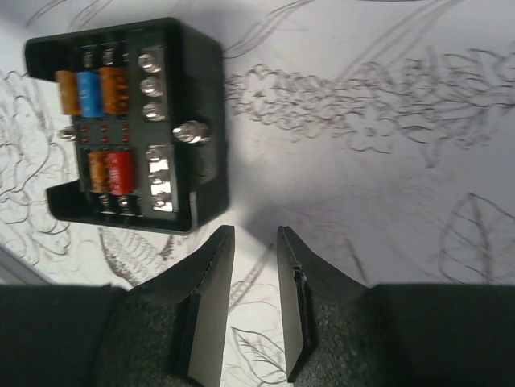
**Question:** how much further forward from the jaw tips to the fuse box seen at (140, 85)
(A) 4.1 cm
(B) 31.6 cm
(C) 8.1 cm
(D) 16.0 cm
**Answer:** (A)

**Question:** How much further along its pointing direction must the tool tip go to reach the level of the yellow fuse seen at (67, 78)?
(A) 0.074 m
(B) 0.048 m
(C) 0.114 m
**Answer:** (B)

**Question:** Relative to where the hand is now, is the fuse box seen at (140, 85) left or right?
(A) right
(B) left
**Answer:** (B)

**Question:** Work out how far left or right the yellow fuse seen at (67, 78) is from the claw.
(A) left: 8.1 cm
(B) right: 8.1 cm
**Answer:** (A)

